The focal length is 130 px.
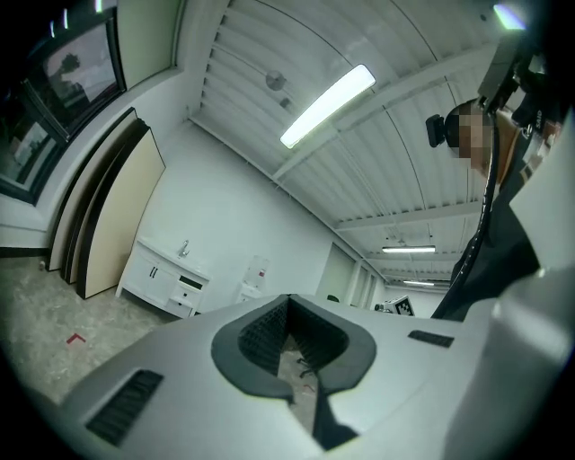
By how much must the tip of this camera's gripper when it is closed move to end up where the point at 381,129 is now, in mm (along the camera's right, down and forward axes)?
(1097, -1229, 1082)

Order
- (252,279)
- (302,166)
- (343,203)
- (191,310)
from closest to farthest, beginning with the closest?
(191,310)
(252,279)
(302,166)
(343,203)

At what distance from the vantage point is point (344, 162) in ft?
6.05

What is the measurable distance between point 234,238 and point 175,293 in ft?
4.13

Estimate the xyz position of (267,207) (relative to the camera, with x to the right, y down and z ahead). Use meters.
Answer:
(-0.396, -0.426, 2.635)

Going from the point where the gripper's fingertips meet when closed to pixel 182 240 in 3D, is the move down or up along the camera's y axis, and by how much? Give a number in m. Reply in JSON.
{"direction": "down", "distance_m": 0.111}

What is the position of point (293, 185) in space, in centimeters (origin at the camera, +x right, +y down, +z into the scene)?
(12.5, -92.5, 276.5)

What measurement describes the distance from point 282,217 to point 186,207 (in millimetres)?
1779

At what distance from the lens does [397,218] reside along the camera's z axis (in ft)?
7.09

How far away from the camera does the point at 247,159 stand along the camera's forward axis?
232.2 cm

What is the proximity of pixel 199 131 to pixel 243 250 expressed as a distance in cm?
242.2

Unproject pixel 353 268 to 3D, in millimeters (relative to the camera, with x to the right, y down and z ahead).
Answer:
(2305, 1350, 4370)

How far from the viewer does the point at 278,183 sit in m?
2.61

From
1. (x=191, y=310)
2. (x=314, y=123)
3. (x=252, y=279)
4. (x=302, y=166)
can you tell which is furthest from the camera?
(x=302, y=166)

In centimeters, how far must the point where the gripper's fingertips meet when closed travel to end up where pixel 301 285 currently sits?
304.9

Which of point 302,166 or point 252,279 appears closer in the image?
point 252,279

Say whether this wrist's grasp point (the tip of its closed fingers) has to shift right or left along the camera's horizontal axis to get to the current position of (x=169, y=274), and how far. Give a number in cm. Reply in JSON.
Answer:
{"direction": "left", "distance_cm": 140.7}

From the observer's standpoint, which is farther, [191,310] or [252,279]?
[252,279]

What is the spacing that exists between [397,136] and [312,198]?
6.687ft

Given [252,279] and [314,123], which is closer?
[314,123]

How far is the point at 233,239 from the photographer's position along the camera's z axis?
2219 mm

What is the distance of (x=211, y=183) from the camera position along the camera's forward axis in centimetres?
209.2

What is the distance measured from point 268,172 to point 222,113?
4.424 ft

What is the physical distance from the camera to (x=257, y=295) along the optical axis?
6.104 feet

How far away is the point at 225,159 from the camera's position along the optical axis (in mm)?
2254

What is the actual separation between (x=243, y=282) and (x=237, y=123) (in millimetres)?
2630

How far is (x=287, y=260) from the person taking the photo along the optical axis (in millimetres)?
2770
